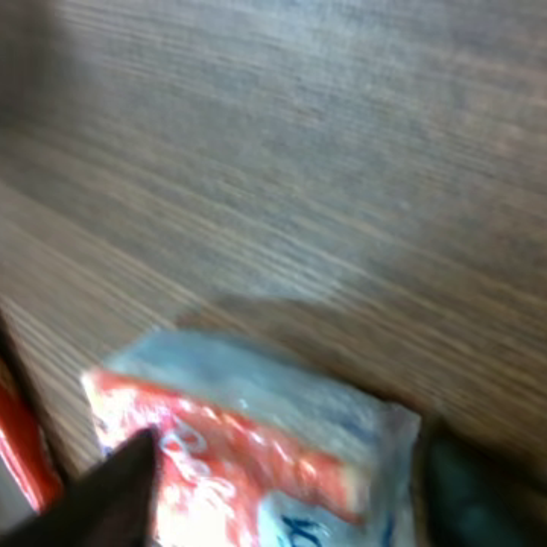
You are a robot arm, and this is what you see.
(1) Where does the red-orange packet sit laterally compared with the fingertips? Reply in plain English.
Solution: Close to 11.5 centimeters to the left.
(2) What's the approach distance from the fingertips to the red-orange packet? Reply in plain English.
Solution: Close to 8.3 centimeters.
